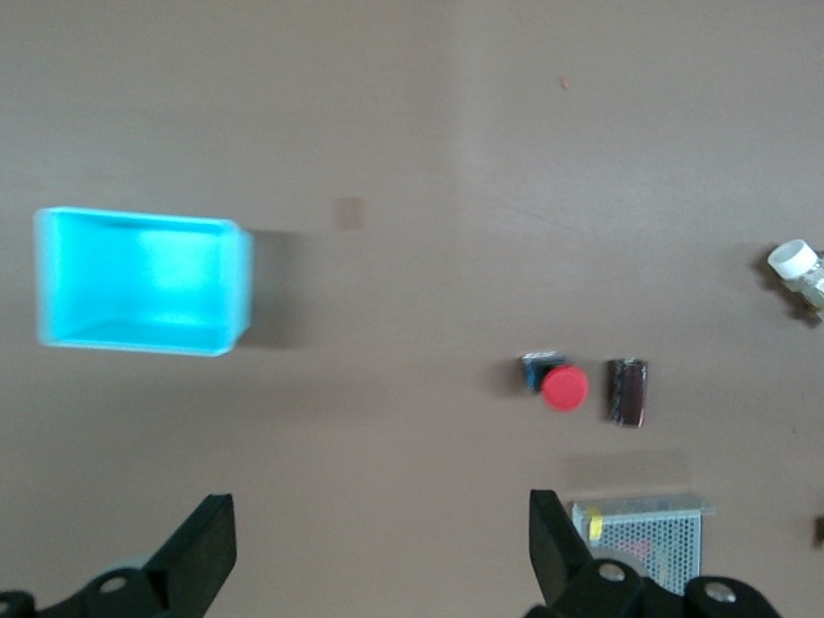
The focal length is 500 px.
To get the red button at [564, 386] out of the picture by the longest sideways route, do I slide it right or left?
left
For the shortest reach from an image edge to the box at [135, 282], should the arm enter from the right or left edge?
left
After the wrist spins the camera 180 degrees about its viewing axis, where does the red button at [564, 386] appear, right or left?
left
